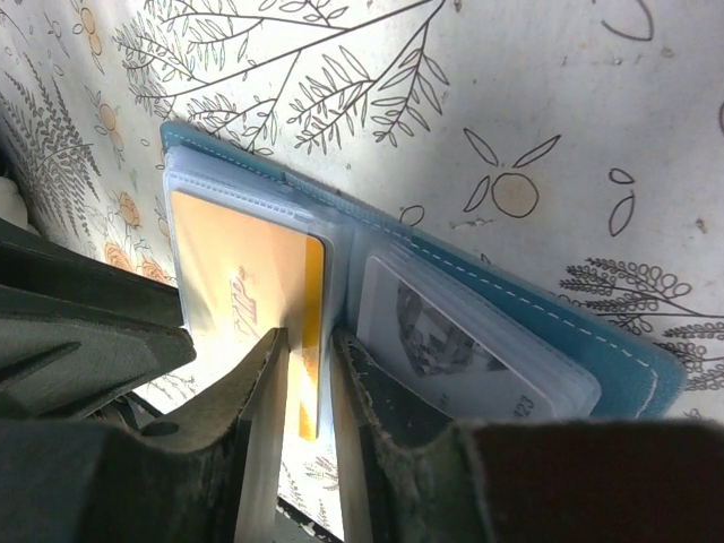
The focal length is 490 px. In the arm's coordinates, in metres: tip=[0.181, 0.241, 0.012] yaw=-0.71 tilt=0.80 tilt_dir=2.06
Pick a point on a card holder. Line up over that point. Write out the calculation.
Card holder: pixel (640, 376)
Spot straight below the gripper: (308, 337)
Offset right in the image ≈ 0.078 m
Offset up in the image ≈ 0.032 m (measured in the arm's xy plane; from this camera angle, the point appears below the landing spot)
Image right, in the arm's axes = (cos(yaw), sin(yaw)) = (cos(-0.71), sin(-0.71)) = (0.758, -0.652)
Image up, in the arm's axes = (-sin(yaw), cos(yaw)) = (0.652, 0.758)
Move = offset right · image right + offset up · image up = 0.078 · (0.758, -0.652) + 0.032 · (0.652, 0.758) = (0.080, -0.027) m
Target = tip + move = (0.181, 0.241) + (0.080, -0.027) = (0.261, 0.214) m
Length of the move = √(0.080² + (-0.027)²) = 0.084 m
Lined up before the move (within 0.02 m)? 0.084 ≥ 0.02, so no
